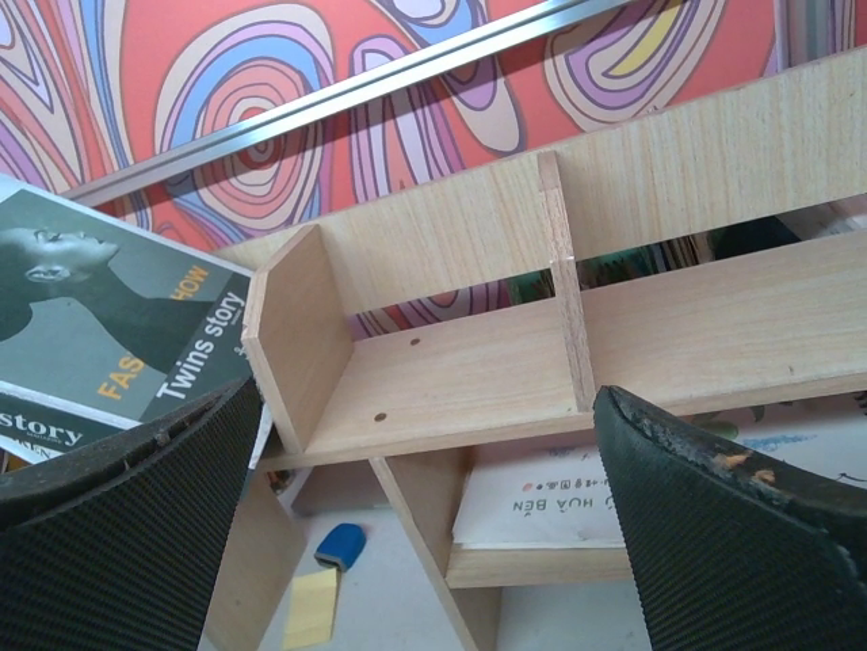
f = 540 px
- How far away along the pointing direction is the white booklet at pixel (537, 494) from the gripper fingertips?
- about 3.1 in
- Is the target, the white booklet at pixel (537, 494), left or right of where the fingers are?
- right
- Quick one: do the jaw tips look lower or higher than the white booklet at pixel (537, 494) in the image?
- higher
